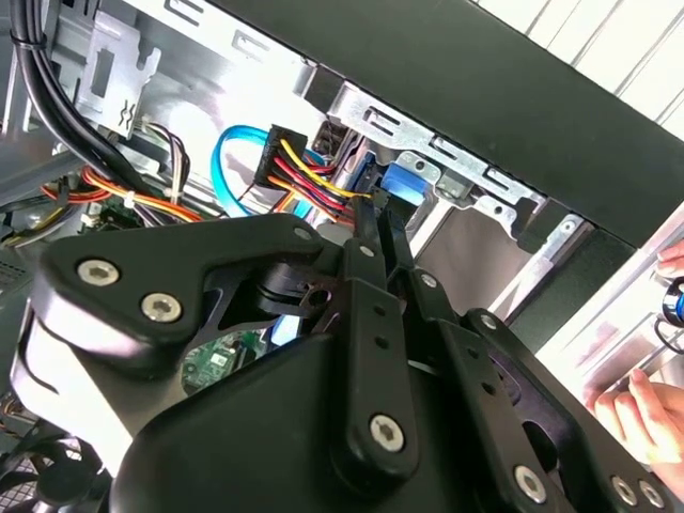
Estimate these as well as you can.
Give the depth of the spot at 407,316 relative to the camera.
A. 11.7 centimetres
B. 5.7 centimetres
A
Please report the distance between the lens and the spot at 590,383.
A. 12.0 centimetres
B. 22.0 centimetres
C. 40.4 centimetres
C
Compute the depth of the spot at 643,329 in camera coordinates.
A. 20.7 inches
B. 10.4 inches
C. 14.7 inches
C
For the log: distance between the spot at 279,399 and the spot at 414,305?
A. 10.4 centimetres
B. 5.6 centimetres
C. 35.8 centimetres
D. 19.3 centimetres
B
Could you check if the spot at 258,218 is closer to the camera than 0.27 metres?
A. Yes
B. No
A
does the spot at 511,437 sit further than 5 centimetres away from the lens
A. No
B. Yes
B
